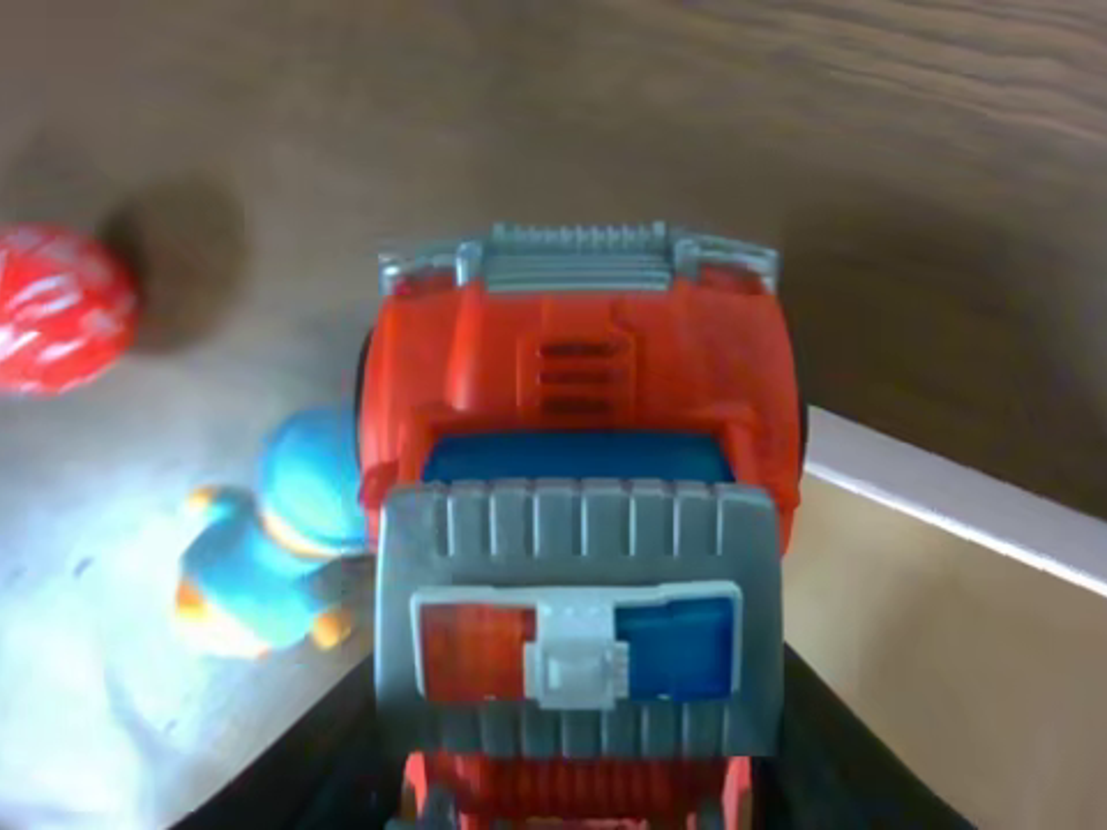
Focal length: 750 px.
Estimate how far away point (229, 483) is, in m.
0.312
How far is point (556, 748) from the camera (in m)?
0.075
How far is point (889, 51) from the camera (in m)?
0.217
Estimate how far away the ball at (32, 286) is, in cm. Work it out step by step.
True size ≈ 6.3 cm
Opposite edges: (32, 224), (32, 395)
Apparent size = 395 - 224 = 171 px
Depth = focal length · true size / apparent size = 750 · 6.3 / 171 = 27.6 cm
